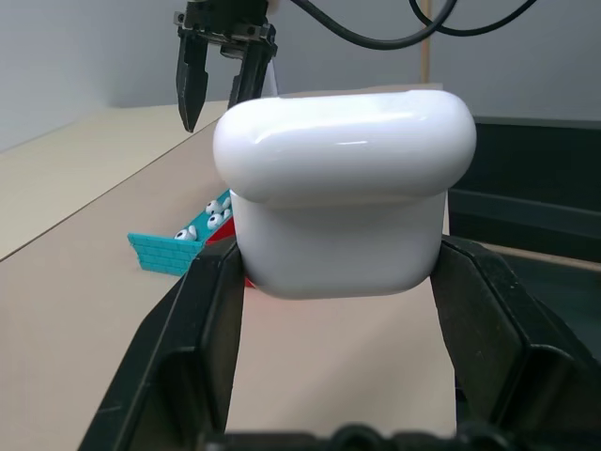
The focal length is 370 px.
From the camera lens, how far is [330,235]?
0.083 metres

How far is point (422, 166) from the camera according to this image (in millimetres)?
67

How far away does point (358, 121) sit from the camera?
0.067m

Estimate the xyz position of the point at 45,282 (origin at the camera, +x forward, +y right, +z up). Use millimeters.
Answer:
(290, -202, -44)

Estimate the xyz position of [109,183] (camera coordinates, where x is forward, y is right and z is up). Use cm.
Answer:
(45.9, -23.8, 5.5)

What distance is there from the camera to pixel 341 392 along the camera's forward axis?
0.574ft

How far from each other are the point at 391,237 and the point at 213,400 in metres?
0.049

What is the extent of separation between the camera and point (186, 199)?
389 mm

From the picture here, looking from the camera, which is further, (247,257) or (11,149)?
(11,149)

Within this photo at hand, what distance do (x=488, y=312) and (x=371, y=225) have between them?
2.9 cm

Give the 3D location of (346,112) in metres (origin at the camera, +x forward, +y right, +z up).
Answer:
(0.068, 0.008, 0.021)

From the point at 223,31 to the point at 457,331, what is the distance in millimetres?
242

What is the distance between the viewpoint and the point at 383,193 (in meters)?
0.070

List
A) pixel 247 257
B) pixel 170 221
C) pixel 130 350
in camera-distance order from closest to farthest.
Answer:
pixel 130 350 < pixel 247 257 < pixel 170 221

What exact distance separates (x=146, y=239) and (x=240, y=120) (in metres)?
0.224

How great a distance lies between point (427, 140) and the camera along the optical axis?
2.60 inches

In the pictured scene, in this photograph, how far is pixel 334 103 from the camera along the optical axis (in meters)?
0.069

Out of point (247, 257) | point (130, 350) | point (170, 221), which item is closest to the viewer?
point (130, 350)

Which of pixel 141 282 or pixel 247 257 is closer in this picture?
pixel 247 257

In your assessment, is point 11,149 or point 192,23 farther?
point 11,149

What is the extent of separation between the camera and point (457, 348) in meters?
0.078

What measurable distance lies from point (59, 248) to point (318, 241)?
1.106 ft

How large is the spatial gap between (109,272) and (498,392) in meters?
0.293
